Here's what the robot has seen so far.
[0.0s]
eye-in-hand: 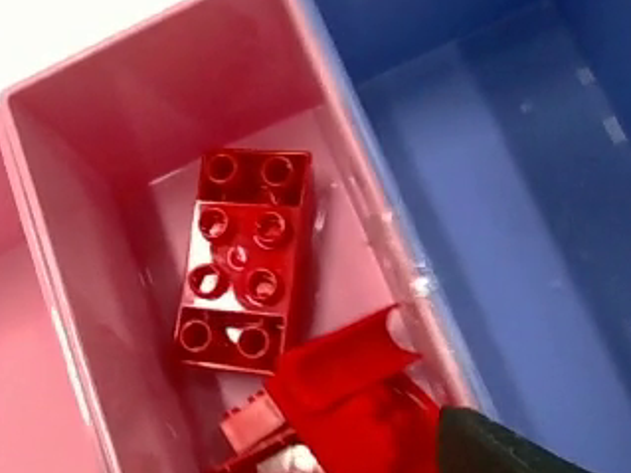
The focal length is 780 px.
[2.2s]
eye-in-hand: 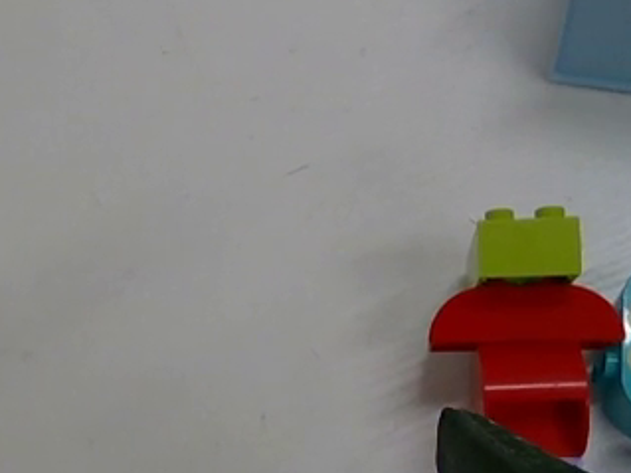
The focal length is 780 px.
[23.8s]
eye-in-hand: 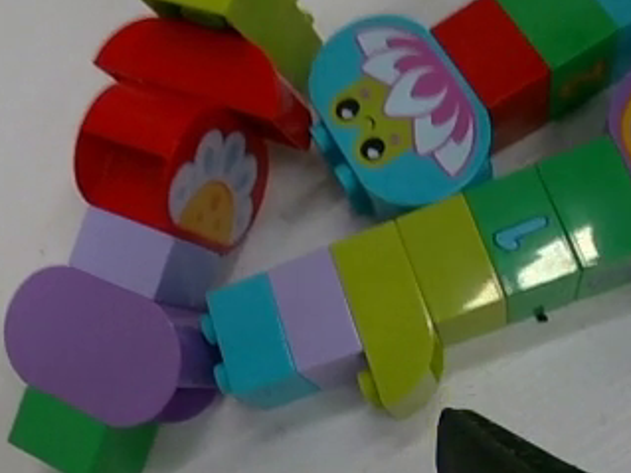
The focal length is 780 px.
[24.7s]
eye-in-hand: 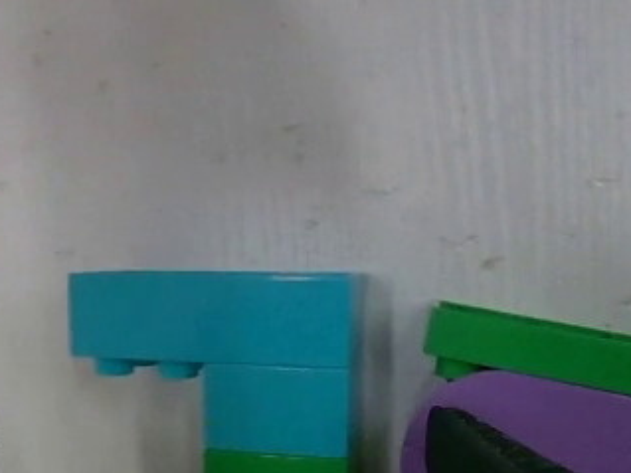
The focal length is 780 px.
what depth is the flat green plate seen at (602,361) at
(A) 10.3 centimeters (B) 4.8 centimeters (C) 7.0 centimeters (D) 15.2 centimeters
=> D
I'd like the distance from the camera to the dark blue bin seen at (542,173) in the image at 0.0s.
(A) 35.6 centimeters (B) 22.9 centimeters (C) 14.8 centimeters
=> B
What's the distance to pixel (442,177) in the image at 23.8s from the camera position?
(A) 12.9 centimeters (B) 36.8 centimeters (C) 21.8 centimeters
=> C
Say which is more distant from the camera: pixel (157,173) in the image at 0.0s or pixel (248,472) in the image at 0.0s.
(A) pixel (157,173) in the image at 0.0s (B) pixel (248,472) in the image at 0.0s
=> A
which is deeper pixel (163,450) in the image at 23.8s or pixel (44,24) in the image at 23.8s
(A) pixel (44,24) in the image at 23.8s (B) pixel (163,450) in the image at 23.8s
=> A
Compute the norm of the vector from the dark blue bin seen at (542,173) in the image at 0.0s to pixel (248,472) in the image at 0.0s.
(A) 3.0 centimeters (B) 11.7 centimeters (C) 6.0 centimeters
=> B
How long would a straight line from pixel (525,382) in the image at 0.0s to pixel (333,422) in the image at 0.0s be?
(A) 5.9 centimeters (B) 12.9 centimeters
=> A
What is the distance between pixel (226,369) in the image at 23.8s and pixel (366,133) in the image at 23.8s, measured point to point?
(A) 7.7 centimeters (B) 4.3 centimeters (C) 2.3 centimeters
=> A
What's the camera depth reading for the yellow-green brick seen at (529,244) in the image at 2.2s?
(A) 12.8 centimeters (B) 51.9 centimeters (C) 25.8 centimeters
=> C
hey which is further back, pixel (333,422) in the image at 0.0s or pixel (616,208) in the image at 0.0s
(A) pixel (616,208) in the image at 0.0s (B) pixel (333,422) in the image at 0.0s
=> A
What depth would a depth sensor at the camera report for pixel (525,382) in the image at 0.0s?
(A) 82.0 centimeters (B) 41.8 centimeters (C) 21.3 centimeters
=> C
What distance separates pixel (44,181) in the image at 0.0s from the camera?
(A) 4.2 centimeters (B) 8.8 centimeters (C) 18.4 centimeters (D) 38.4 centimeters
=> C
